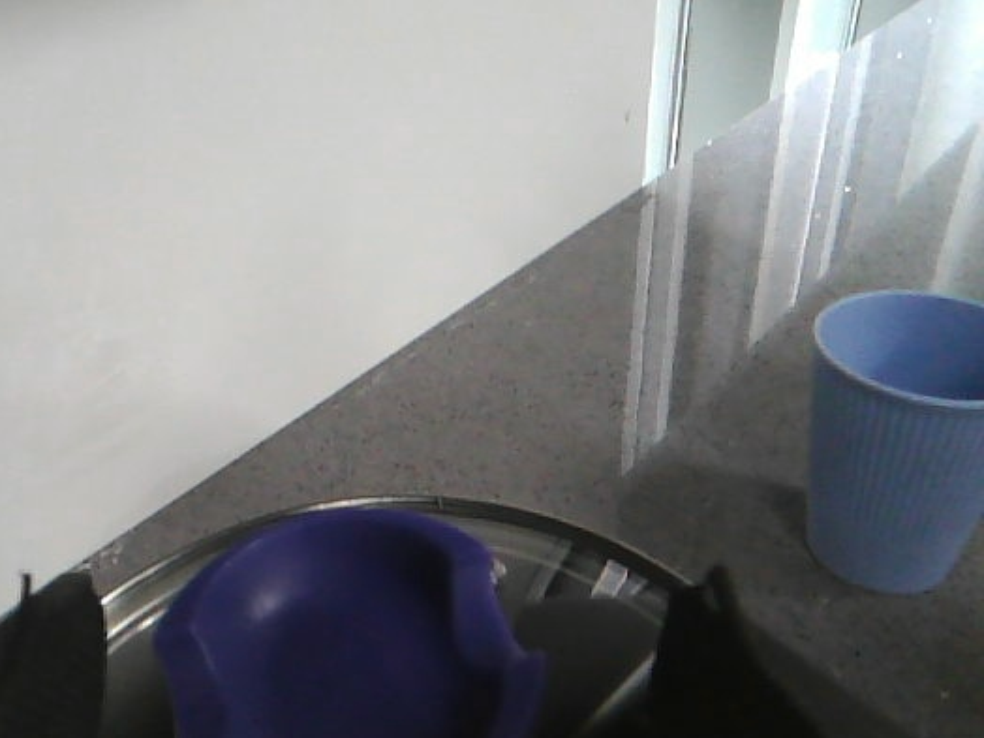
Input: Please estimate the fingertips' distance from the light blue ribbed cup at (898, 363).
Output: The distance from the fingertips to the light blue ribbed cup is 13.3 inches.
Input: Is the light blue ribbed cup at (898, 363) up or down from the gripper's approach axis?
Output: For pointing at the light blue ribbed cup at (898, 363), the required vertical shift in the gripper frame is down.
